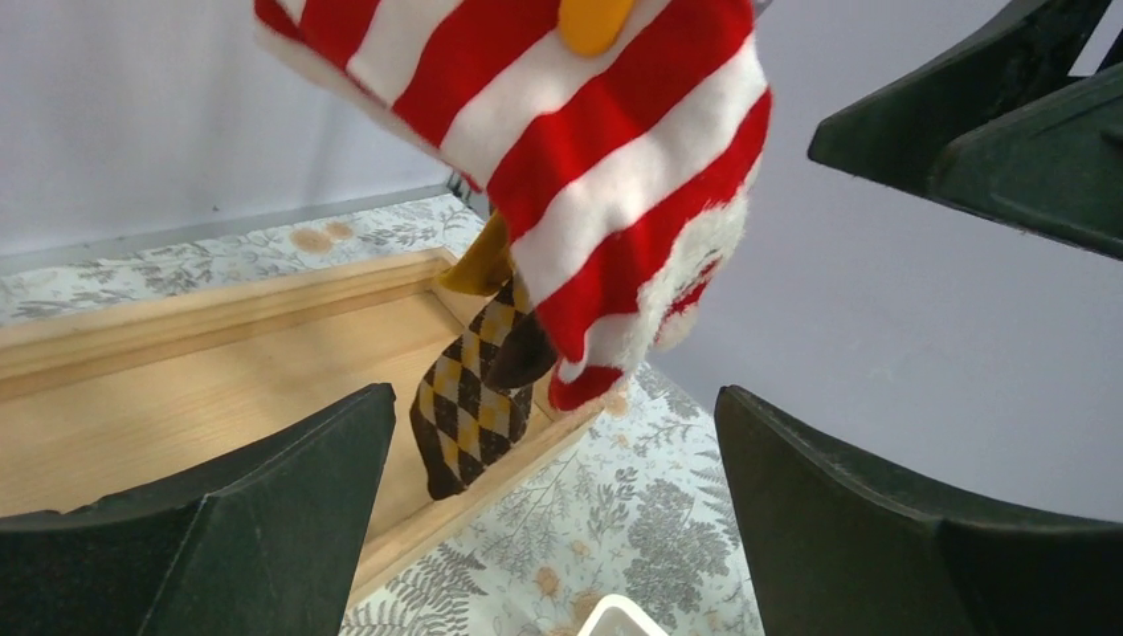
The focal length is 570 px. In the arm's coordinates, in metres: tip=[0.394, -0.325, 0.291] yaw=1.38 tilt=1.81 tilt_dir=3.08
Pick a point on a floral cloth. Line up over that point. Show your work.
Floral cloth: pixel (617, 524)
Going straight down, the gripper lands at: (556, 395)
Offset right in the image ≈ 0.194 m
Offset up in the image ≈ 0.202 m, ignoring height (the point only appears below the landing spot because of the viewpoint)
Image right, in the arm's axes = (cos(yaw), sin(yaw)) = (cos(1.38), sin(1.38)) = (0.190, 0.982)
Image up, in the arm's axes = (-sin(yaw), cos(yaw)) = (-0.982, 0.190)
Move = offset right × image right + offset up × image up = 0.194 × (0.190, 0.982) + 0.202 × (-0.982, 0.190) = (-0.162, 0.229) m
Goal = tip + move = (0.394, -0.325) + (-0.162, 0.229) = (0.232, -0.096) m
Length of the move = √((-0.162)² + 0.229²) = 0.281 m
Already lined up (within 0.02 m)? 0.281 ≥ 0.02, so no
